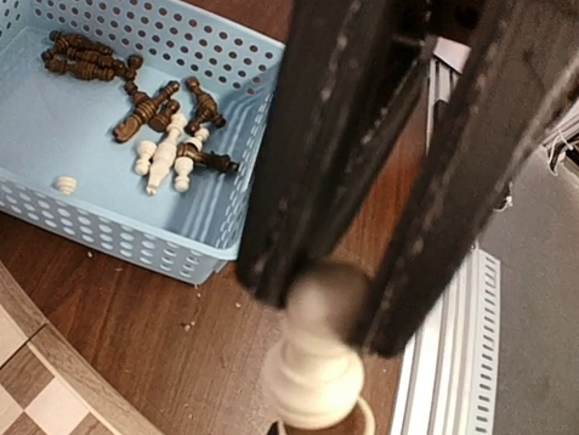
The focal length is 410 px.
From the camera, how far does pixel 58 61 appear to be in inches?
12.51

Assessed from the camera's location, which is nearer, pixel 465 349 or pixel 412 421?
pixel 412 421

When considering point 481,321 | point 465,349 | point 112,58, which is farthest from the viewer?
point 481,321

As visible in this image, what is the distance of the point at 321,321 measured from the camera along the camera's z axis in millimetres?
48

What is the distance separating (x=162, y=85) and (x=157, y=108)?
3.8cm

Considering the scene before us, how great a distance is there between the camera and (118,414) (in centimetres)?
21.7

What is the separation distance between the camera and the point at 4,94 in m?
0.297

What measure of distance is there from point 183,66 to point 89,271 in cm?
21.0

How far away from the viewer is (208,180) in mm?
343

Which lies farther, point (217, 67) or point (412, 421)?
point (217, 67)

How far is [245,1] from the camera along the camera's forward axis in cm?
48.8

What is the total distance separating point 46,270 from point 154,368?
0.105 metres

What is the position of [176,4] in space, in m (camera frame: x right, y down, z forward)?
(-0.099, -0.183, 0.312)

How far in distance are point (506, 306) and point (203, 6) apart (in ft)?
1.678

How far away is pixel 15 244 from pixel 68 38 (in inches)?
8.11

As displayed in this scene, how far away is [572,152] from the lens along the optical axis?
2.368ft

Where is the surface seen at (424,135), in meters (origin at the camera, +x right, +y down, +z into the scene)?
(0.174, -0.107, 0.505)

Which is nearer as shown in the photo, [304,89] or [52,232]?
[304,89]

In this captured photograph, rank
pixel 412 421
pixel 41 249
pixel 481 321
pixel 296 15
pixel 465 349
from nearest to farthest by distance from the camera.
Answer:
1. pixel 296 15
2. pixel 41 249
3. pixel 412 421
4. pixel 465 349
5. pixel 481 321

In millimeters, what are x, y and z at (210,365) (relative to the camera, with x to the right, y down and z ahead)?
(-58, 106, 279)

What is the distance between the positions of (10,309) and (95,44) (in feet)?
0.853

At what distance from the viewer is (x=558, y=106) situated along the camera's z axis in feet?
0.113

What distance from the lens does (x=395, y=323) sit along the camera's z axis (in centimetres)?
4.4
